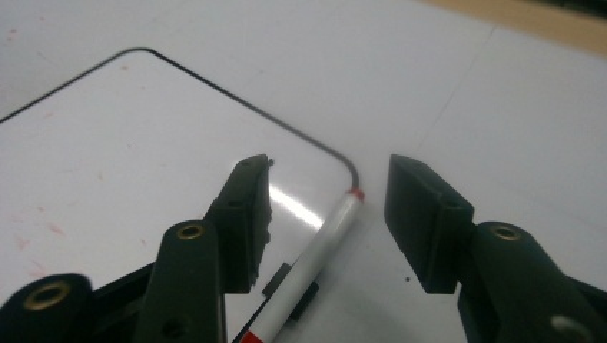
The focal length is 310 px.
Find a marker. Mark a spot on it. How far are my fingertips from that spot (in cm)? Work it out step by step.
Where the fingertips would meet: pixel (327, 195), depth: about 11.2 cm
Marker: pixel (264, 329), depth: about 12.5 cm
Ahead = object depth - fingertip depth = 12.5 - 11.2 = 1.3 cm
Right of the fingertips: about -2.4 cm
Down from the fingertips: about 5.5 cm
Total distance = sqrt(ahead^2 + right^2 + down^2) = sqrt(1.3^2 + (-2.4)^2 + 5.5^2) = 6.1 cm
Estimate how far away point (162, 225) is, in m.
0.151
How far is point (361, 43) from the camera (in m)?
0.239
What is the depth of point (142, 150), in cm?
17.7
